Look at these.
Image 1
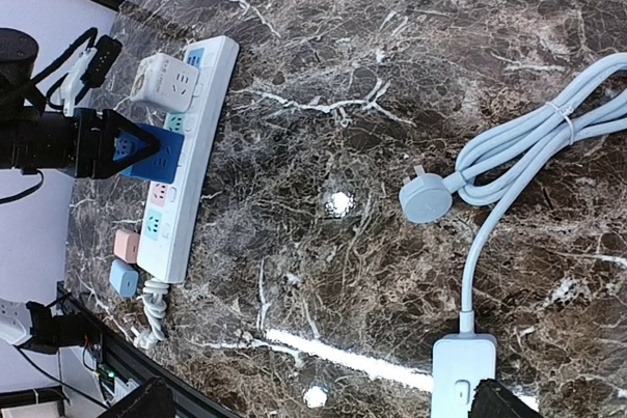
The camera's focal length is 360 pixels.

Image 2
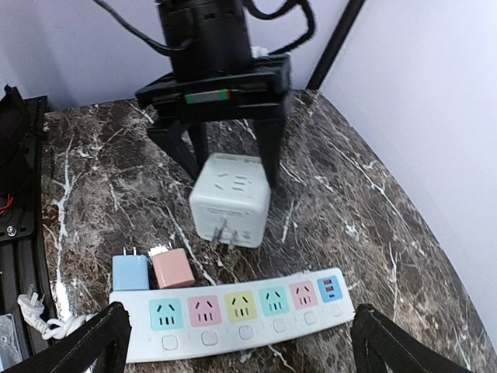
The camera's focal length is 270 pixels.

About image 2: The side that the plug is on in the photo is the left.
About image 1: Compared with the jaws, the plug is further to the right in the image.
